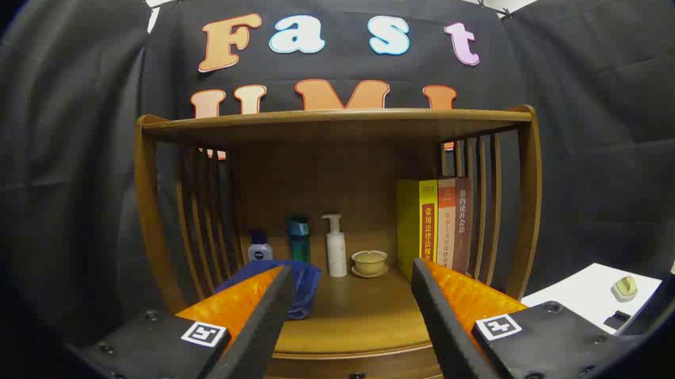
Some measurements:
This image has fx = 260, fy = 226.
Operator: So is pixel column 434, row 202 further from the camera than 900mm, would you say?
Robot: no
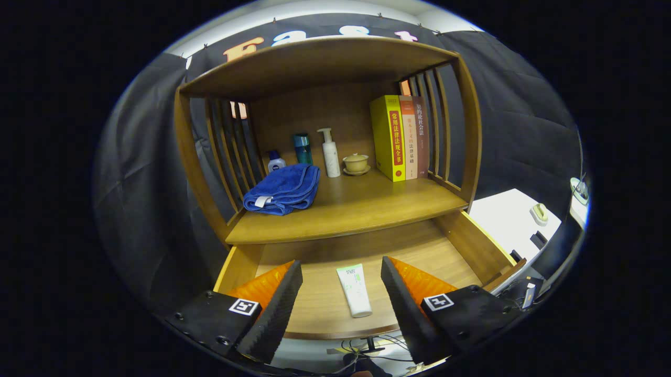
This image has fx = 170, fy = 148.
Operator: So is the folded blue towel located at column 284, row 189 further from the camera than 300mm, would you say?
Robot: yes
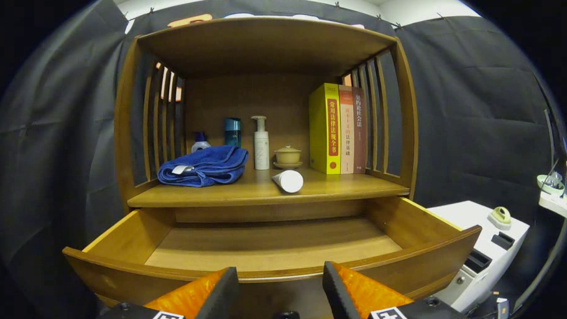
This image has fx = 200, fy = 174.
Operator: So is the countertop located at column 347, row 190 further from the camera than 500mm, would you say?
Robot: no
